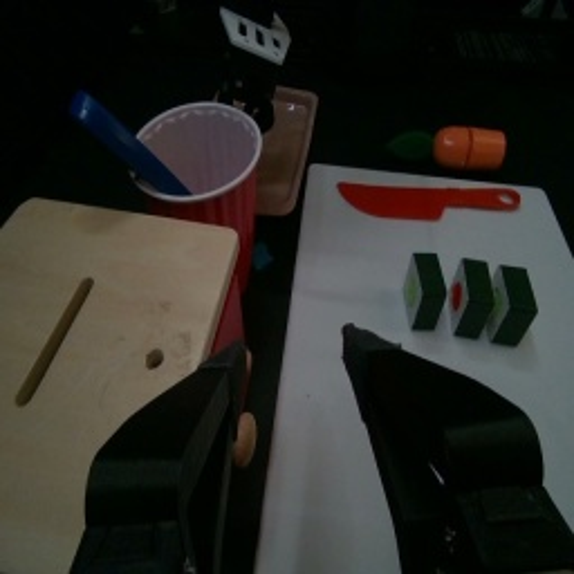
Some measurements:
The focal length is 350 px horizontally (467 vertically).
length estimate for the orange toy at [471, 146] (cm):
7.6
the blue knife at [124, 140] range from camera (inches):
7.5
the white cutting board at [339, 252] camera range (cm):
32.4
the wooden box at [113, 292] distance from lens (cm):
17.2
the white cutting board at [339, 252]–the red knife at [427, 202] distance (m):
0.110
